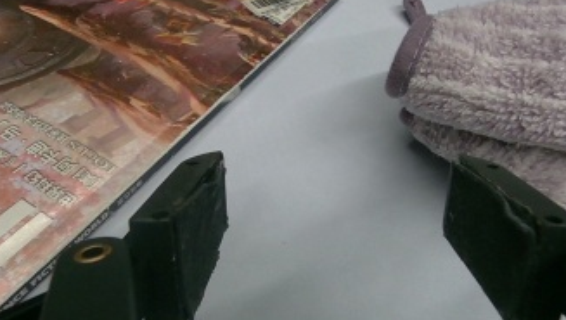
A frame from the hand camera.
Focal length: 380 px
[request] Work out how far the surface at (558, 165) is from the camera's viewpoint.
(A) 58.2 centimeters
(B) 26.6 centimeters
(C) 12.1 centimeters
(D) 127.5 centimeters
[reply] C
[request] How long would a straight line from the surface at (6, 45) to the surface at (558, 165) be?
(A) 7.0 centimeters
(B) 12.9 centimeters
(C) 3.8 centimeters
(D) 23.7 centimeters
[reply] D
[request] how about the surface at (165, 198), is it farther than 10 centimeters from the camera
(A) Yes
(B) No
[reply] B
[request] Is the surface at (108, 47) or is the surface at (277, 258) the farther one from the camera?
(A) the surface at (277, 258)
(B) the surface at (108, 47)
[reply] B
[request] Which would the camera see as farther away: the surface at (172, 37) or the surface at (104, 135)?
(A) the surface at (172, 37)
(B) the surface at (104, 135)
[reply] A
